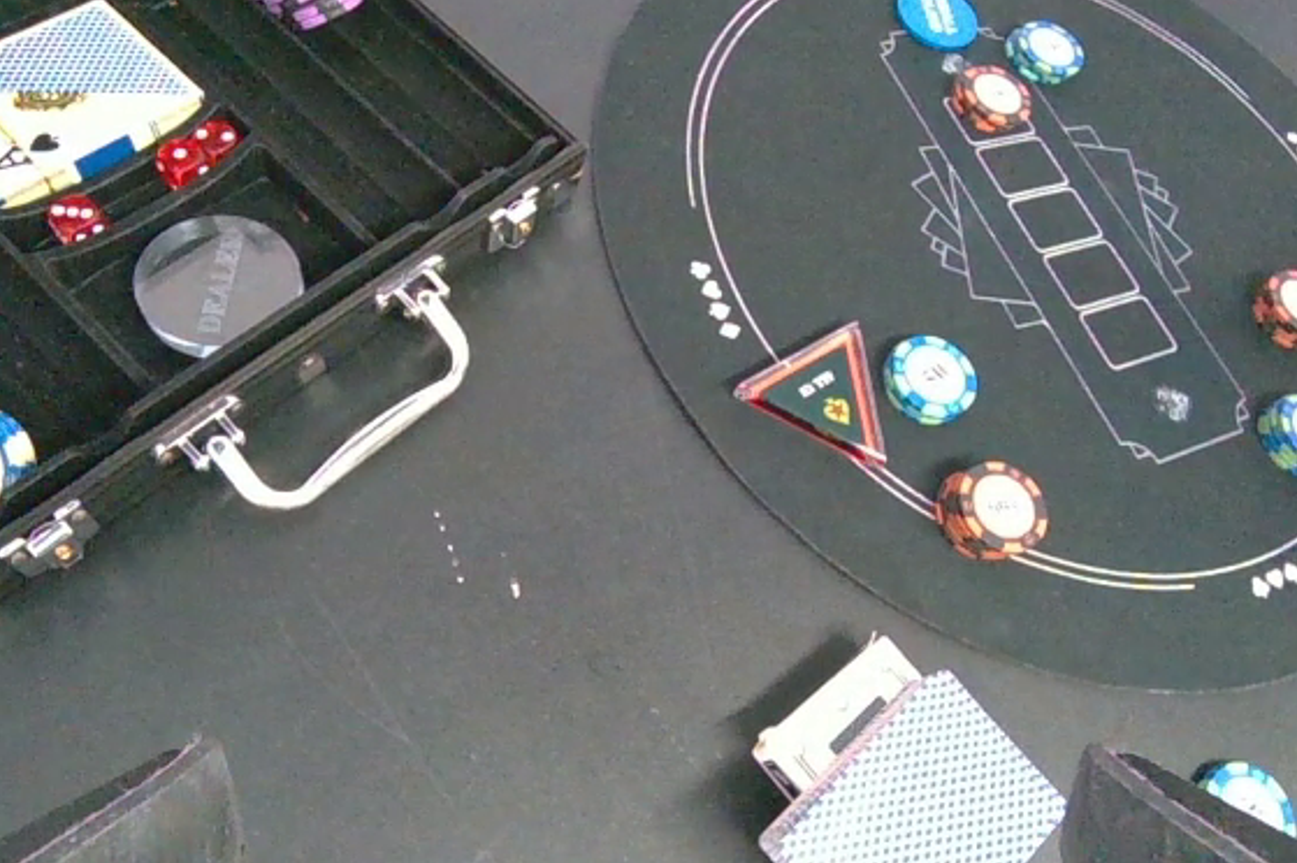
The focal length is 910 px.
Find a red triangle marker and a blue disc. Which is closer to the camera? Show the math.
Red triangle marker: at (820, 390), depth ≈ 39.3 cm
Blue disc: at (933, 12), depth ≈ 51.1 cm
Compare the depths: 39.3 < 51.1
Closer: red triangle marker
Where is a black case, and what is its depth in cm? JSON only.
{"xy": [393, 151], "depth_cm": 38.8}
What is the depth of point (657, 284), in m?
0.40
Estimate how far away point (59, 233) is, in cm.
33.8
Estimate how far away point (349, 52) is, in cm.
40.7
